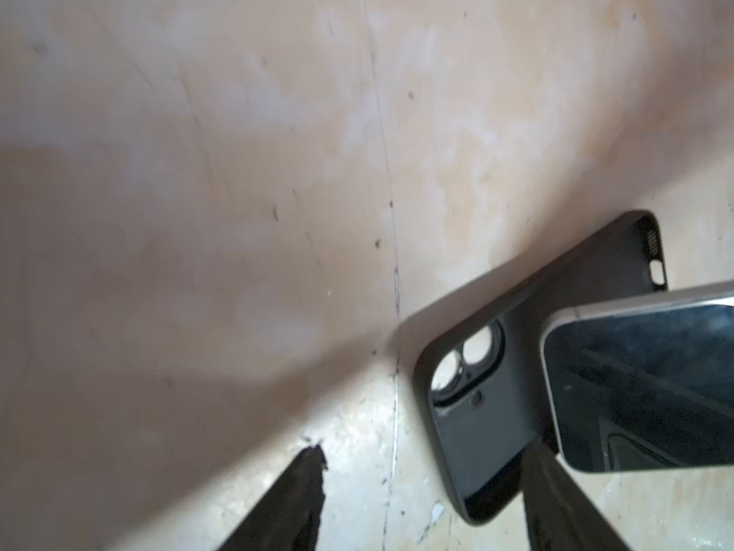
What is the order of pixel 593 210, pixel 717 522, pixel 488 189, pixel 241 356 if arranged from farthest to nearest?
pixel 717 522, pixel 593 210, pixel 488 189, pixel 241 356

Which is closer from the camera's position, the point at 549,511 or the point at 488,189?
the point at 549,511

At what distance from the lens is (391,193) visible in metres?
0.12

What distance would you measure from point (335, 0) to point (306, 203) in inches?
2.23

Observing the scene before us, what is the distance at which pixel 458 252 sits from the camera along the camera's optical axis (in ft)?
0.43

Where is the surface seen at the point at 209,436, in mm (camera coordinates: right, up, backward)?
(-42, -41, -108)

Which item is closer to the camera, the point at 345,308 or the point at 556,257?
the point at 345,308

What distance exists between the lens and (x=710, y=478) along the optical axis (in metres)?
0.22

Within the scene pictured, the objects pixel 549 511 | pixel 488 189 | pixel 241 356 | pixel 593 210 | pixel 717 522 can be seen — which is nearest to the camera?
pixel 549 511

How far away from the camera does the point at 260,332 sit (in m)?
0.11

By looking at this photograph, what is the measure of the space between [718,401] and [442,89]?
0.457 feet

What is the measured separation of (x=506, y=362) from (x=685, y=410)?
64mm

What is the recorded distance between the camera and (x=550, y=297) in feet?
0.48

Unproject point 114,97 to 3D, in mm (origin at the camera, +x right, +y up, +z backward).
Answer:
(-58, 39, -93)

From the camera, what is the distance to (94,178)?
94mm

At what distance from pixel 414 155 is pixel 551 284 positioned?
0.08 metres

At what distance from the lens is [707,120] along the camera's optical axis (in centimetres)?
18.5

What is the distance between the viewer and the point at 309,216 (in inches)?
4.38

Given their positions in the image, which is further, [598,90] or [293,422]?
[598,90]

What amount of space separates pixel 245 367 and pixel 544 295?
0.12 metres

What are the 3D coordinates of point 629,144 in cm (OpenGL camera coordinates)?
(13.1, 6.1, -16.0)

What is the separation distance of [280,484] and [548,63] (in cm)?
16.4

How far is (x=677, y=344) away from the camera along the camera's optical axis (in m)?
0.11
